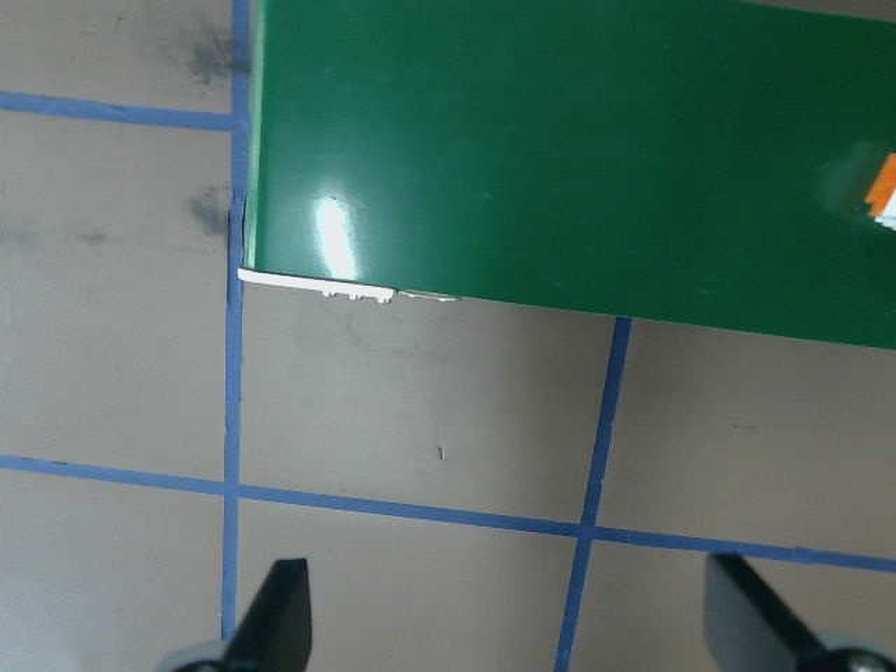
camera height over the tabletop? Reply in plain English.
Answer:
It's 319 millimeters up.
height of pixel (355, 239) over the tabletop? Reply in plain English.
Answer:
It's 0 millimeters up.
